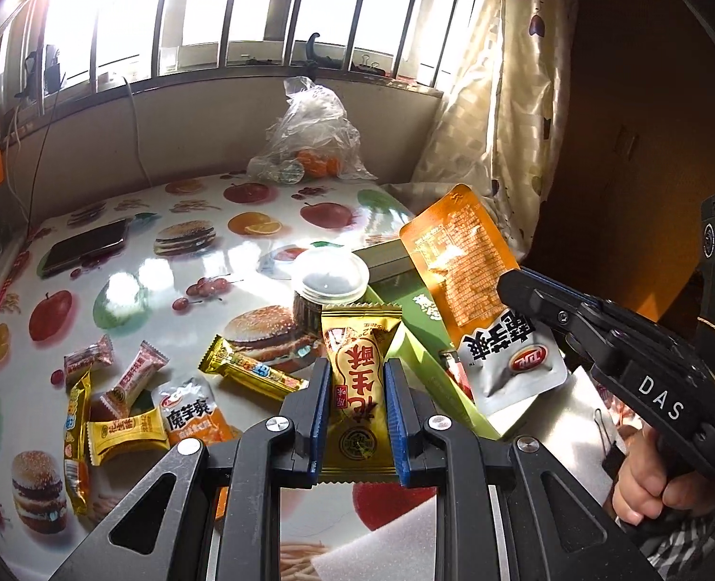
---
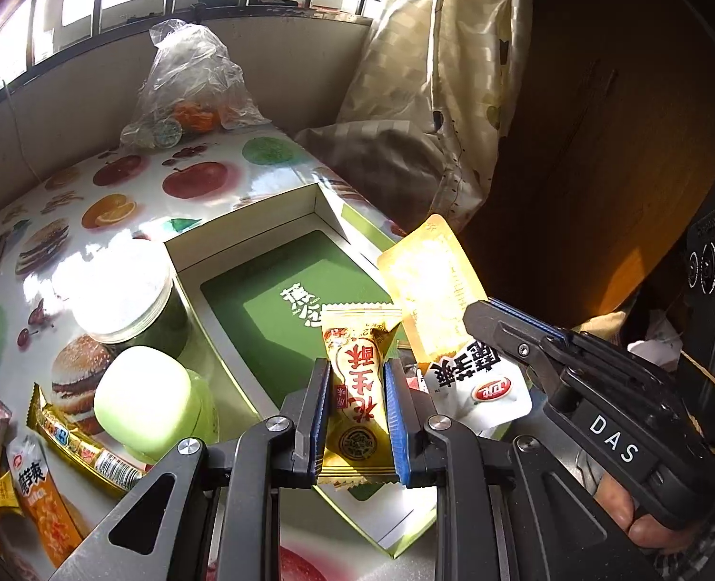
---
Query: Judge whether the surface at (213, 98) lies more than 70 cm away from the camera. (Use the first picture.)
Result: No.
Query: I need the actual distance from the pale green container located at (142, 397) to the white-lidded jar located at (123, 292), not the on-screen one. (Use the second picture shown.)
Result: 6.6 cm.
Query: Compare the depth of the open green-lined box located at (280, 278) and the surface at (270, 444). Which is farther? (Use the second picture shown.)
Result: The open green-lined box located at (280, 278).
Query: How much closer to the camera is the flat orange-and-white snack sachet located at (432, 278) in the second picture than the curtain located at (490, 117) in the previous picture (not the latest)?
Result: 41.7 cm.
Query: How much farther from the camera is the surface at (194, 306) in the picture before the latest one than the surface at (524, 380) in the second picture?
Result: 15.0 cm.
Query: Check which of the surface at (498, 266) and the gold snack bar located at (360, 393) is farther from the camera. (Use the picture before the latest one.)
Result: The surface at (498, 266).
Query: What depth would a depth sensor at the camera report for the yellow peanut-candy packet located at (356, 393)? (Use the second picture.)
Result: 10.6 cm.
